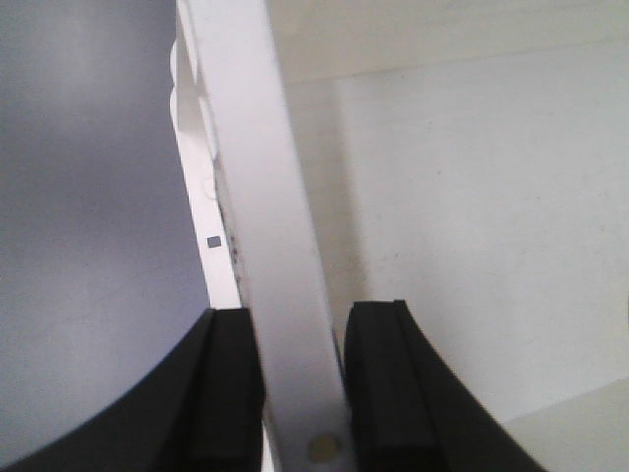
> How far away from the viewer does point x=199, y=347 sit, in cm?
9.3 cm
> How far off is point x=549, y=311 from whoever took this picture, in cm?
35.3 cm
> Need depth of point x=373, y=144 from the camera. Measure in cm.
33.9 cm
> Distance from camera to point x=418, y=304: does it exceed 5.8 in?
yes
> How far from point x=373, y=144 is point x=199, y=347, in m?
0.266 m
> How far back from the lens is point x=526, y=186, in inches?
14.2 in
